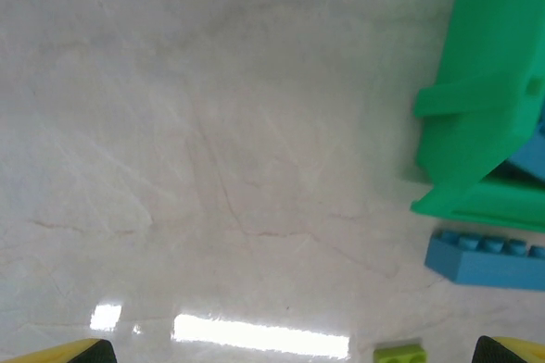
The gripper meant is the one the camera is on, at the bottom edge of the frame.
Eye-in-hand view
(1) How far is the fingertip position from the green bin near <482, 107> (centimetres)?
Solution: about 12.4 cm
